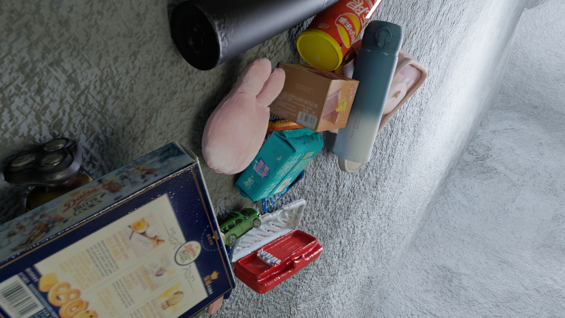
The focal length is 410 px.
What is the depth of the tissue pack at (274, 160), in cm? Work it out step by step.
Edge pixels: (307, 128), (246, 197)
True size across the line of sight: about 13.9 cm
Size in pixels = sqrt((307 - 246)^2 + (197 - 128)^2) = 92 px
Depth = focal length * true size / size in pixels = 410 * 13.9 / 92 = 61.9 cm
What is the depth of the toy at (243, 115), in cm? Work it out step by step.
Edge pixels: (277, 67), (215, 172)
True size across the line of sight: about 15.8 cm
Size in pixels = sqrt((277 - 215)^2 + (172 - 67)^2) = 122 px
Depth = focal length * true size / size in pixels = 410 * 15.8 / 122 = 53.1 cm
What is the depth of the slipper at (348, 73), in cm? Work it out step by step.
Edge pixels: (352, 45), (355, 171)
True size across the line of sight: about 24.1 cm
Size in pixels = sqrt((355 - 352)^2 + (171 - 45)^2) = 126 px
Depth = focal length * true size / size in pixels = 410 * 24.1 / 126 = 78.4 cm
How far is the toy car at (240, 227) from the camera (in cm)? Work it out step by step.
Edge pixels: (220, 230), (261, 219)
True size across the line of sight: about 6.5 cm
Size in pixels = sqrt((261 - 220)^2 + (230 - 219)^2) = 42 px
Depth = focal length * true size / size in pixels = 410 * 6.5 / 42 = 63.5 cm
